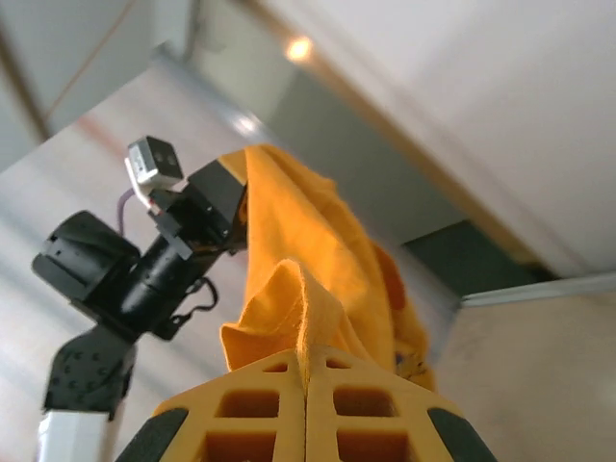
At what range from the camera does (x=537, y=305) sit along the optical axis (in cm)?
73.0

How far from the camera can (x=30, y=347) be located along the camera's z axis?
2.101ft

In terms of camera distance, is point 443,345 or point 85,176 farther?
point 443,345

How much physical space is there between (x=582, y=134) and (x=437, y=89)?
0.754ft

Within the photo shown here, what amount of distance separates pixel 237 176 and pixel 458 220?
2.84 metres

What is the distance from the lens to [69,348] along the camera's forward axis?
1.045ft

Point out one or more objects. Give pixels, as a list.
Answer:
- fabric [308,279]

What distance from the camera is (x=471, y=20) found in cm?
53.7

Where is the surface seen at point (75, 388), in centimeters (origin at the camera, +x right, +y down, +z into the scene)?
(-19.3, 13.4, 31.5)

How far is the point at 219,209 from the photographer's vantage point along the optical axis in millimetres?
318

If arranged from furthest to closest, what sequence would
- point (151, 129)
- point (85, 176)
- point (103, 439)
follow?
point (151, 129), point (85, 176), point (103, 439)

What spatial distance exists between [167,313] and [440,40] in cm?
55.1

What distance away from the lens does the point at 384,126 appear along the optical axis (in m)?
0.77

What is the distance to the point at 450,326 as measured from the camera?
36.73 inches

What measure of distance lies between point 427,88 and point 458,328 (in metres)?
0.55

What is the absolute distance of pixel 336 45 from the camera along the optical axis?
696mm

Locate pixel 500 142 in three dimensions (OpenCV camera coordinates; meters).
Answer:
(0.339, -0.149, 0.656)

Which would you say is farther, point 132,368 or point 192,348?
point 192,348
